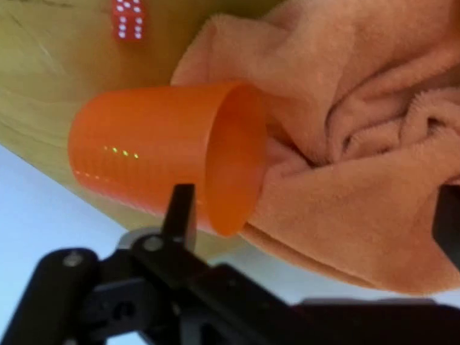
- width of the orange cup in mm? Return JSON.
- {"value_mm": 62}
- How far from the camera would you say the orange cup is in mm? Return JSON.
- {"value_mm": 198}
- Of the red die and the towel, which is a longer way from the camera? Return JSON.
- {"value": "towel"}
